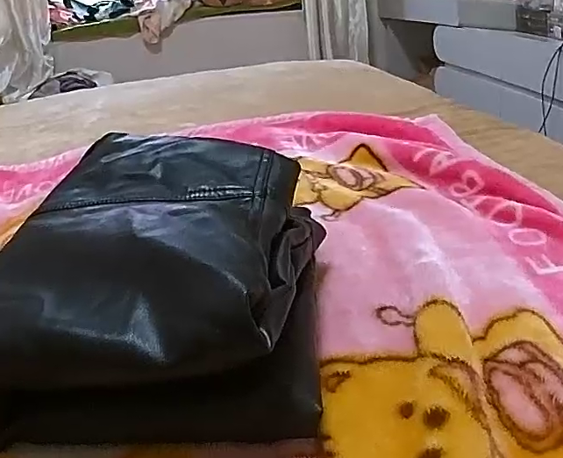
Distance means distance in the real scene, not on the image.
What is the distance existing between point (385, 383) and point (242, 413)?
9.3cm

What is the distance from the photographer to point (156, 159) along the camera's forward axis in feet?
1.339

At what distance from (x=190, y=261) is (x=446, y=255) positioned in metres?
0.259

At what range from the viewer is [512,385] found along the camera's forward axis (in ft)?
0.941

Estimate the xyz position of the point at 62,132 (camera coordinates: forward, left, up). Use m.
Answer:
(1.141, 0.484, 0.234)

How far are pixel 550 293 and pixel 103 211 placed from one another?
339mm

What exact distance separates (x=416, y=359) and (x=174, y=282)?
6.32 inches

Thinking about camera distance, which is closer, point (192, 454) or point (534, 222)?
point (192, 454)

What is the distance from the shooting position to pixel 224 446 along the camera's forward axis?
0.264m

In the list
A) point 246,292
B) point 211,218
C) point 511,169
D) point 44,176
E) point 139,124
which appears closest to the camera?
point 246,292

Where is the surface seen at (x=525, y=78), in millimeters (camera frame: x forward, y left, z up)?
(1735, -878, 558)

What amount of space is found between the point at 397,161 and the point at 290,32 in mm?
2476

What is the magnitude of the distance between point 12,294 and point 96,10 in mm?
3080

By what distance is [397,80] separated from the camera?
1.406 metres

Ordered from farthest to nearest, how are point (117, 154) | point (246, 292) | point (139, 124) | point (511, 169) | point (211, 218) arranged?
point (139, 124)
point (511, 169)
point (117, 154)
point (211, 218)
point (246, 292)

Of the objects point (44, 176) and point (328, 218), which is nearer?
point (328, 218)

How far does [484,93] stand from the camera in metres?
1.985

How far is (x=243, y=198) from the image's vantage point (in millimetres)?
351

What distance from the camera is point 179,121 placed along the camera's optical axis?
1.060 m

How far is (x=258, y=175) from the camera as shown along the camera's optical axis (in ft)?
1.247

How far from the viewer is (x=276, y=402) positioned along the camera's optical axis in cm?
25.6

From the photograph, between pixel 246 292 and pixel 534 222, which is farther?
pixel 534 222

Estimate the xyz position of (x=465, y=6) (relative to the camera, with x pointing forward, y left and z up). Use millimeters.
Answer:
(2081, -806, 965)
